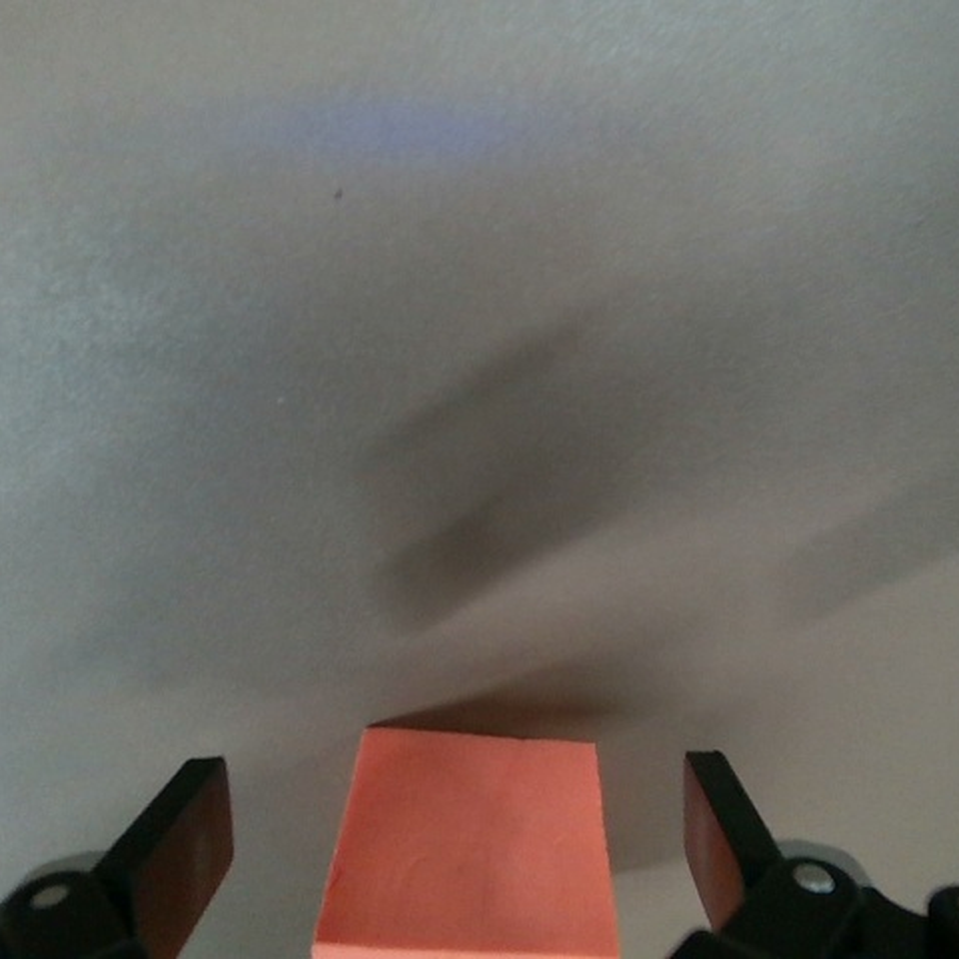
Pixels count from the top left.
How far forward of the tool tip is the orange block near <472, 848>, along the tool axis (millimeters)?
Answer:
about 9 mm
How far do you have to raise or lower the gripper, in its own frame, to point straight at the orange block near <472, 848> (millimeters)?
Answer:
25 mm down
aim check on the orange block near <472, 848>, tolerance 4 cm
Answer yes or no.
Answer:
yes
